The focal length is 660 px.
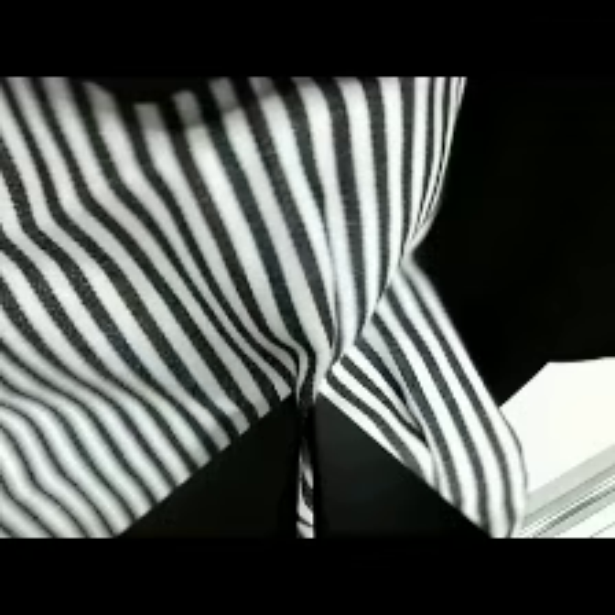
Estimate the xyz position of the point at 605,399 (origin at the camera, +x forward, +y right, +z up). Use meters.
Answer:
(0.302, 0.146, -0.037)

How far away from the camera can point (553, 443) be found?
1.018 ft

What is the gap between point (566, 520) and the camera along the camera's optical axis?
0.324 meters

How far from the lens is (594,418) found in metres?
0.307

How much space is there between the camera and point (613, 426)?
0.310 m

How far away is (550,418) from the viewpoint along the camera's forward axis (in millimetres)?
303

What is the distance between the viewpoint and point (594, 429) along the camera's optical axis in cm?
31.0

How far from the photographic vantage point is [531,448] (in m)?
0.307

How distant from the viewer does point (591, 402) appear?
302 mm

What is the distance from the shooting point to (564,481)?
32.0cm
